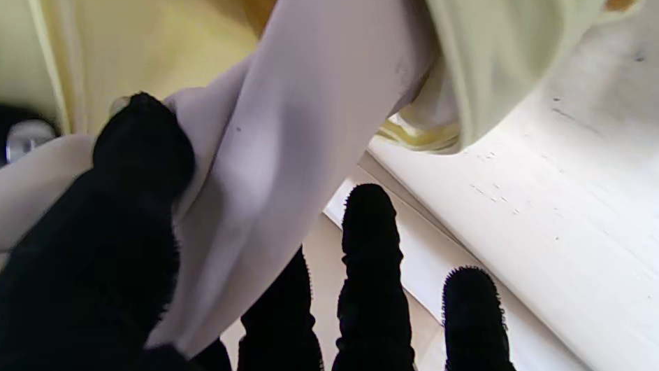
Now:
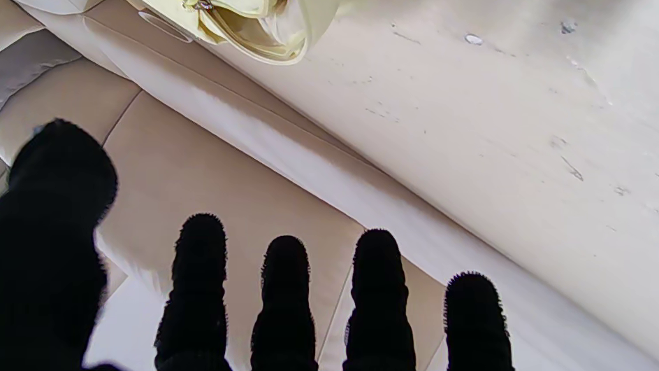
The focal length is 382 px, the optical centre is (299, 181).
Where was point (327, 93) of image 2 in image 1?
[418, 153]
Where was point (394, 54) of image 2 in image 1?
[534, 134]
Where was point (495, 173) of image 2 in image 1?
[652, 320]
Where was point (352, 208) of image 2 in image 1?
[422, 292]
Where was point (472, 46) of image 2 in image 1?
out of view
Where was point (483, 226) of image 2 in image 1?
[600, 362]
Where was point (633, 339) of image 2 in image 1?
out of view
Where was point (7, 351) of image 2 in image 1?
on the gripper
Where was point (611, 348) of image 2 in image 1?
out of view
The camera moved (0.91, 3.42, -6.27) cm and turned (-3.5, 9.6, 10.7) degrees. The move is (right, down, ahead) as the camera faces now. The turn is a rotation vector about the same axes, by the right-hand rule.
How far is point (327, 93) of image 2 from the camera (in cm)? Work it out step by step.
Match in image 1: (418, 153)
Lens distortion: small
Without the rotation = (418, 153) rotated by (3.5, -9.6, -10.7) degrees = (343, 116)
Disparity in y = 116 - 93 = 23 px
Pixels from centre = 116 - 181 = -65 px
Depth = (focal length · move down - pixels from centre · move ahead) / disparity = (382 · 3.42 - (-65) · (-6.27)) / 23 = (1306.44 - 407.55) / 23 = 898.89 / 23 = 39.1 cm
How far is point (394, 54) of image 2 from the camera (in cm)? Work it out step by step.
Match in image 1: (534, 134)
Lens distortion: small
Without the rotation = (534, 134) rotated by (3.5, -9.6, -10.7) degrees = (442, 81)
Disparity in x = 442 - 394 = 48 px
Pixels from centre = 442 - 299 = 143 px
Depth = (focal length · move right - pixels from centre · move ahead) / disparity = (382 · 0.91 - 143 · (-6.27)) / 48 = (347.62 - (-896.61)) / 48 = 1244.23 / 48 = 25.9 cm
